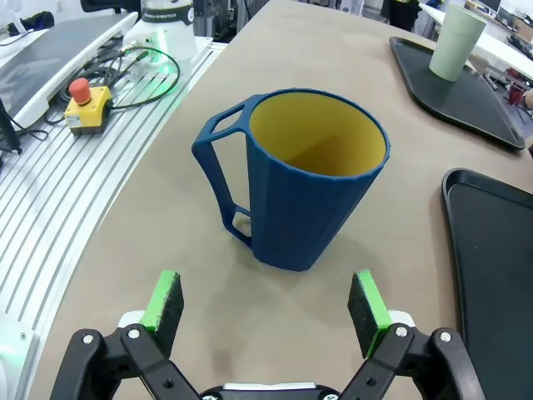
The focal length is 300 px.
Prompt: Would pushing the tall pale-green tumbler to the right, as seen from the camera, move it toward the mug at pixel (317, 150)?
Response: no

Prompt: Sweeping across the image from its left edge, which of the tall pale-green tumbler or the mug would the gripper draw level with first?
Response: the mug

